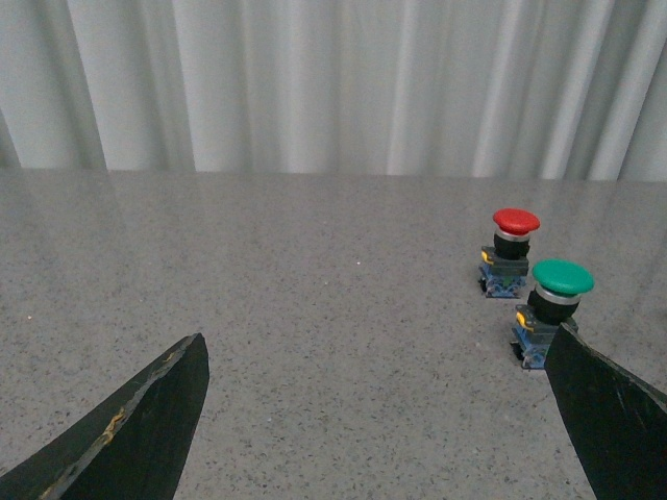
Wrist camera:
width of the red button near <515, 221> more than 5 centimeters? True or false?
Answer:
false
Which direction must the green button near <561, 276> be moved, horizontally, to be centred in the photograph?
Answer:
left
